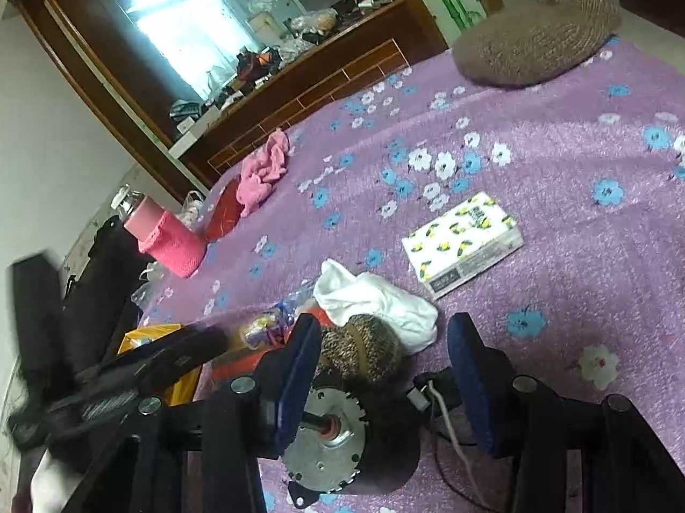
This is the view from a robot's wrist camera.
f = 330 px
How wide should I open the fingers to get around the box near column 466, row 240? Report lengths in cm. 6.9 cm
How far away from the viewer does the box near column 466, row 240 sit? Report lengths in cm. 20.0 cm
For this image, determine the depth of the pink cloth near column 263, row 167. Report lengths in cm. 54.5 cm
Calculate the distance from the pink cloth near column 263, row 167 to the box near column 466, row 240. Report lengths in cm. 44.7 cm
